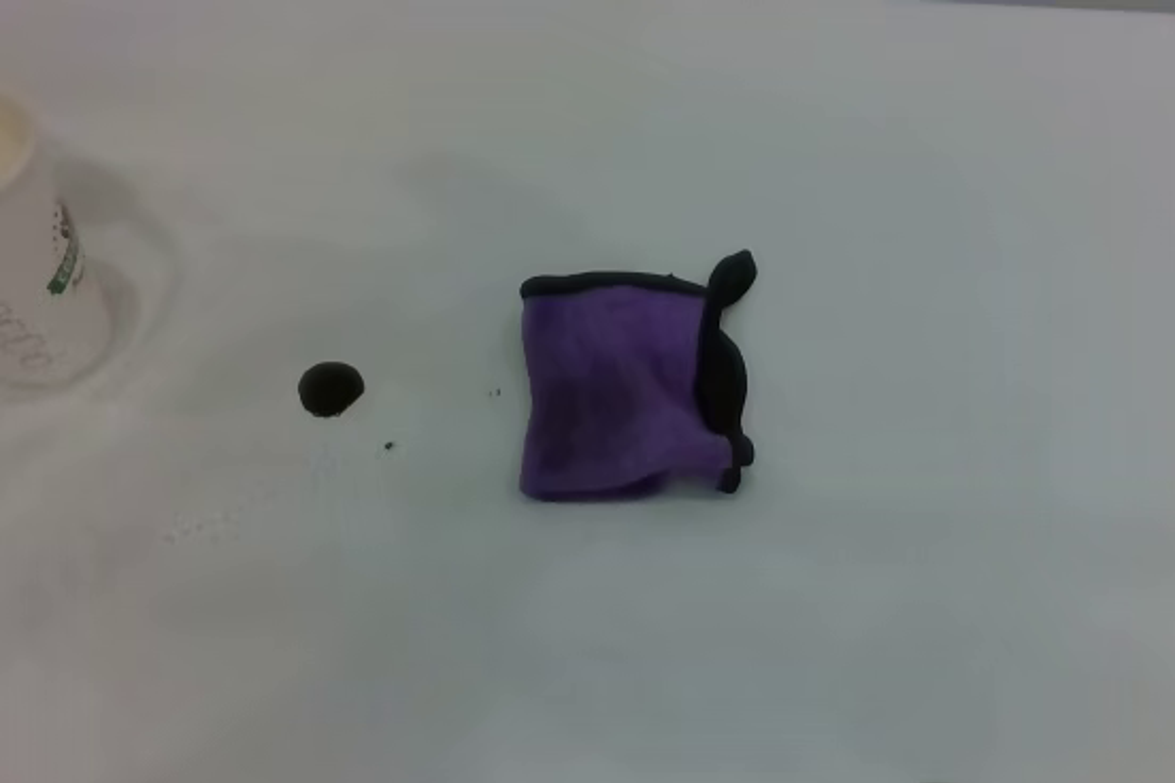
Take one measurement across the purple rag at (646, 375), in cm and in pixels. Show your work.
Physical span ~ 9.8 cm
Edge pixels: (528, 375), (746, 375)
Span in pixels = 746 - 528 = 218 px
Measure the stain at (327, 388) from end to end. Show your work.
Physical span ~ 2.8 cm
Edge pixels: (307, 409), (349, 367)
Span in pixels = sqrt((349 - 307)**2 + (409 - 367)**2) = 59 px
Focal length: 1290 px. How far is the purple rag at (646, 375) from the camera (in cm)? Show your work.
Depth = focal length * physical span / span in pixels = 1290 * 9.8 / 218 = 58.0 cm
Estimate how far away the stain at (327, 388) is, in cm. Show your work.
Depth = focal length * physical span / span in pixels = 1290 * 2.8 / 59 = 61.2 cm
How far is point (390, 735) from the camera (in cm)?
51.0
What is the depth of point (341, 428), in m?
0.589
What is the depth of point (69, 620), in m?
0.545
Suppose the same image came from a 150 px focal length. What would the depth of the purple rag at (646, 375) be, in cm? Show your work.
Depth = focal length * physical span / span in pixels = 150 * 9.8 / 218 = 6.7 cm
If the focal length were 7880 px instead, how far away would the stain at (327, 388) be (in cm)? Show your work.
Depth = focal length * physical span / span in pixels = 7880 * 2.8 / 59 = 374.0 cm
